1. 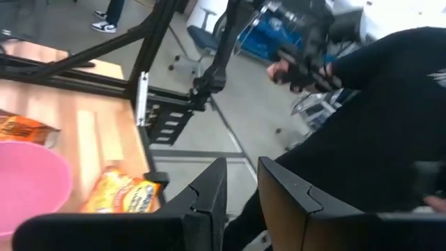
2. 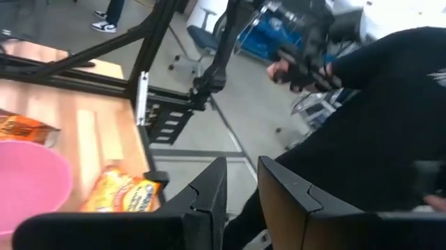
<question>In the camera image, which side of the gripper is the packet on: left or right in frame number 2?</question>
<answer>left</answer>
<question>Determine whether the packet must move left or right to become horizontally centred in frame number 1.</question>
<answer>right</answer>
